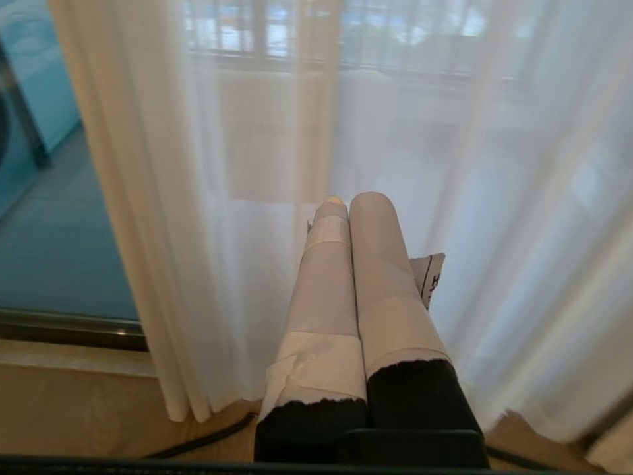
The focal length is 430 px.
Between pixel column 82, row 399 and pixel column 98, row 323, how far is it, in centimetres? 23
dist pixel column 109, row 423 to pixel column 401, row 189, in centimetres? 108
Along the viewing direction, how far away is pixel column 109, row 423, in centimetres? 121
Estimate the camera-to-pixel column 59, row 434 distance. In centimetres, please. 118
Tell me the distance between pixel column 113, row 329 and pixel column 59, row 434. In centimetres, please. 32
